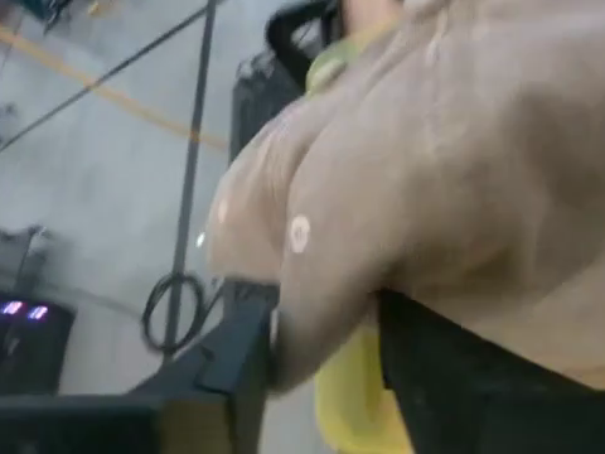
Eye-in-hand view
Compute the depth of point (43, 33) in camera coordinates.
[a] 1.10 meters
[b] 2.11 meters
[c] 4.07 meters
c
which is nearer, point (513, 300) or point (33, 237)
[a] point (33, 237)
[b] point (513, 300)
b
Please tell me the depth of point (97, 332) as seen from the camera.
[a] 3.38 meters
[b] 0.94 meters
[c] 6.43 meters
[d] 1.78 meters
d
